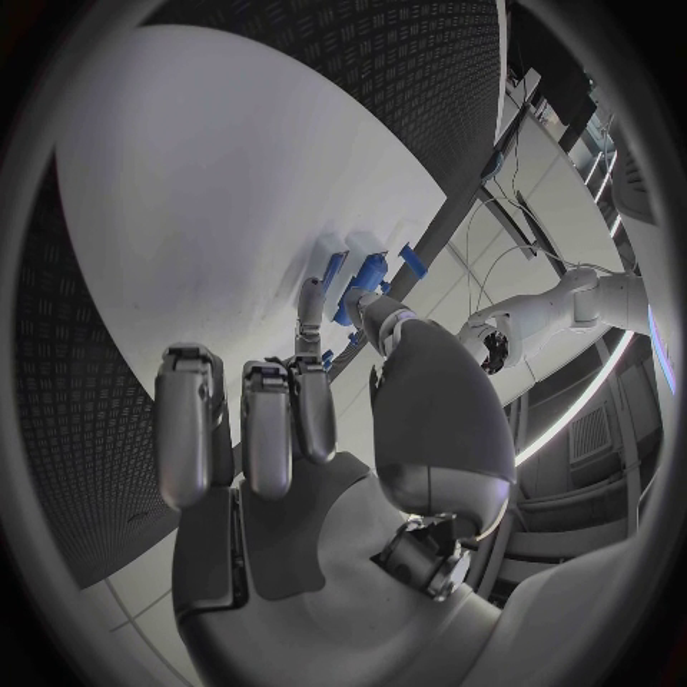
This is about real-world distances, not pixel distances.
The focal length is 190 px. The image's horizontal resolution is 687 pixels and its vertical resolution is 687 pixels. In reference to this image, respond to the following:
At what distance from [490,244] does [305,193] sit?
1.45 meters

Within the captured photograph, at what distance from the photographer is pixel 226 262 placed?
0.231 ft

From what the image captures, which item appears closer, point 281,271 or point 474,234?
point 281,271

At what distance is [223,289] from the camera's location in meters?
0.08

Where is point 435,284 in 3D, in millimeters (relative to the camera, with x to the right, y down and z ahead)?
(743, -360, 1331)

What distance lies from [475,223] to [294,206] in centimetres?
143.5

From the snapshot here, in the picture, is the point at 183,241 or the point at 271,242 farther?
the point at 271,242

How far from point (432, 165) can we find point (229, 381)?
24.1 centimetres

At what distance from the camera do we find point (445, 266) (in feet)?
4.11

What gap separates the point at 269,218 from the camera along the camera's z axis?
0.238 feet

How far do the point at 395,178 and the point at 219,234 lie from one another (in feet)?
0.39

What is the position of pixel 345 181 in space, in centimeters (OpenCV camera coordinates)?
(0.4, -6.8, 8.8)

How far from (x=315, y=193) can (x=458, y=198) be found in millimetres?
448

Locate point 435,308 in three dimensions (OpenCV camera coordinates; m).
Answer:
(0.763, -0.217, 1.384)

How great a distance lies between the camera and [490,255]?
3.321 feet

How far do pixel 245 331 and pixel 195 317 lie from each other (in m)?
0.04

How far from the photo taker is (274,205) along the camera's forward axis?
70 mm

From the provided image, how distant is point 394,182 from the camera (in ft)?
0.39

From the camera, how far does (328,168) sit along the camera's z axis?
2.94 inches

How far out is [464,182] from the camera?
0.946 ft

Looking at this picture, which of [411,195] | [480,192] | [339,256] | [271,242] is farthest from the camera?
[480,192]

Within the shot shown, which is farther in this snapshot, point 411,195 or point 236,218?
point 411,195

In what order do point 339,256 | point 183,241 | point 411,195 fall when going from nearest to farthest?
1. point 183,241
2. point 339,256
3. point 411,195
